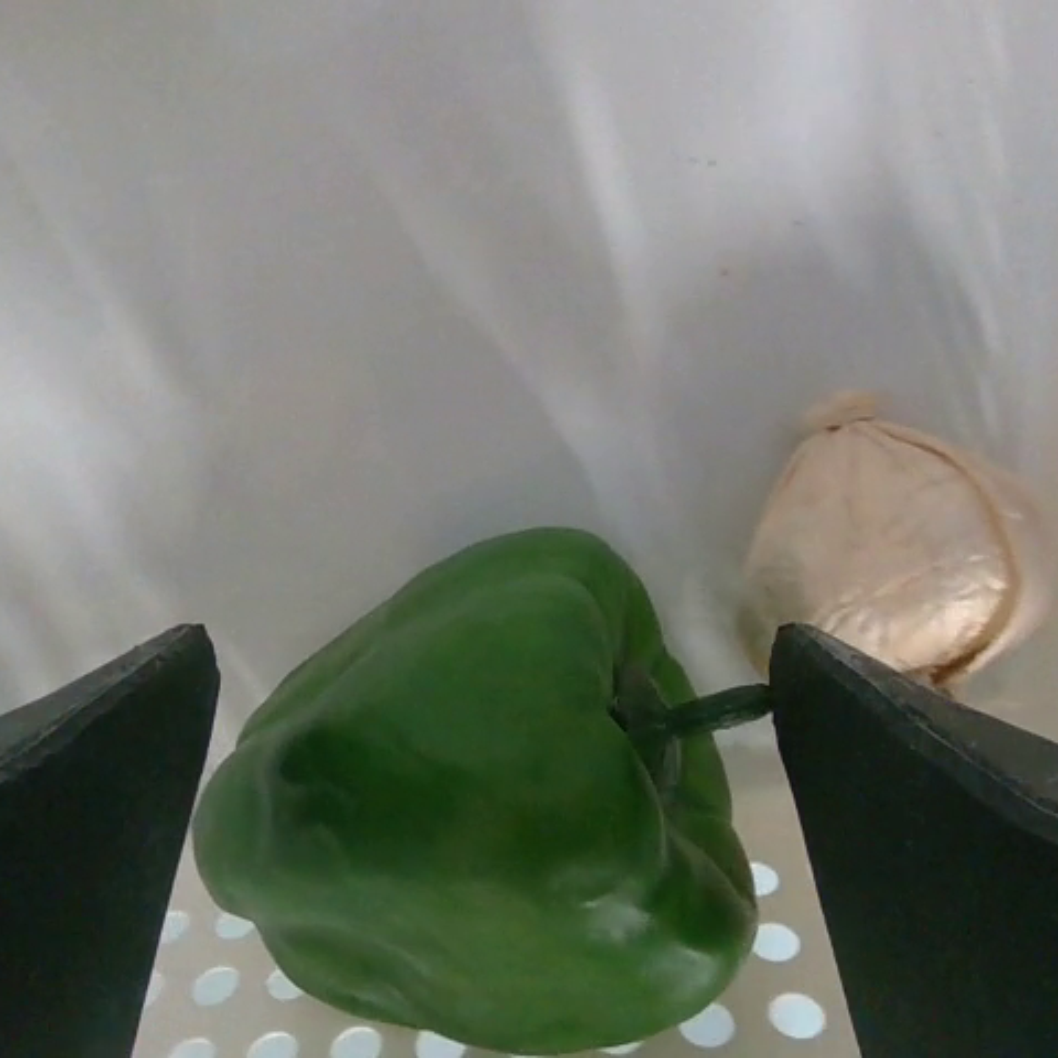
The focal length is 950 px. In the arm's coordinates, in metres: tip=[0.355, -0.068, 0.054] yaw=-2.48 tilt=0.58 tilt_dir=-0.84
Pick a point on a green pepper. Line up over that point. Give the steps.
Green pepper: pixel (479, 794)
Where the gripper would land: (491, 642)
Error right in the image ≈ 0.000 m
Error up in the image ≈ -0.010 m
Image right, in the arm's axes = (cos(yaw), sin(yaw)) = (cos(-2.48), sin(-2.48)) = (-0.789, -0.614)
Image up, in the arm's axes = (-sin(yaw), cos(yaw)) = (0.614, -0.789)
Move = error right × image right + error up × image up = 0.000 × (-0.789, -0.614) + (-0.010) × (0.614, -0.789) = (-0.006, 0.008) m
Target = tip + move = (0.355, -0.068) + (-0.006, 0.008) = (0.349, -0.060) m
Length of the move = √((-0.006)² + 0.008²) = 0.010 m
Lined up to begin with (within 0.02 m)? 0.010 < 0.02, so yes
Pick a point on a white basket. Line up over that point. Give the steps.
White basket: pixel (214, 265)
Where the gripper would land: (491, 642)
Error right in the image ≈ -0.050 m
Error up in the image ≈ 0.056 m
Image right, in the arm's axes = (cos(yaw), sin(yaw)) = (cos(-2.48), sin(-2.48)) = (-0.789, -0.614)
Image up, in the arm's axes = (-sin(yaw), cos(yaw)) = (0.614, -0.789)
Move = error right × image right + error up × image up = -0.050 × (-0.789, -0.614) + 0.056 × (0.614, -0.789) = (0.074, -0.013) m
Target = tip + move = (0.355, -0.068) + (0.074, -0.013) = (0.429, -0.081) m
Length of the move = √(0.074² + (-0.013)²) = 0.075 m
Lined up to begin with (within 0.02 m)? 0.075 ≥ 0.02, so no
